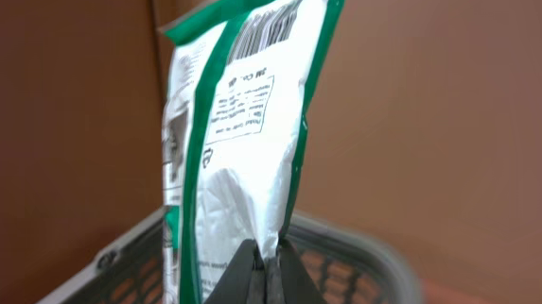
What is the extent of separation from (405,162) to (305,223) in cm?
30.7

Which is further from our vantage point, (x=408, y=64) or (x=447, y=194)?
(x=447, y=194)

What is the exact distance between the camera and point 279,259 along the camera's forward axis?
7.9 cm

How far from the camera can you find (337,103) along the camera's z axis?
0.582 m

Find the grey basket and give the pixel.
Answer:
(367,256)

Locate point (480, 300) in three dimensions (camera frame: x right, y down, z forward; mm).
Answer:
(413, 295, 610)

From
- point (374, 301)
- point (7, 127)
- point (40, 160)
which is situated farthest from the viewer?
point (40, 160)

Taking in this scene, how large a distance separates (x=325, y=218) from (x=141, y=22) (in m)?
0.550

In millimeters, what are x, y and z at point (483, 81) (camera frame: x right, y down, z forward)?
(329, -109, 471)

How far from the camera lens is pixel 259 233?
0.102 metres

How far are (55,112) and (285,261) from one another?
503mm

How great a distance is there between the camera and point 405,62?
50.6cm

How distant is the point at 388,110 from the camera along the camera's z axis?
0.549 meters

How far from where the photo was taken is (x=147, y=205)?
26.31 inches

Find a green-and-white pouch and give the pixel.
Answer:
(248, 118)

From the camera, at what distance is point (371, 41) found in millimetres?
514

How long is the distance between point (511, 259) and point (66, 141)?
0.798 m

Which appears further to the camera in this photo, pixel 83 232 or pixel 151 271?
pixel 83 232

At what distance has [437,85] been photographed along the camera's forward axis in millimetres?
500
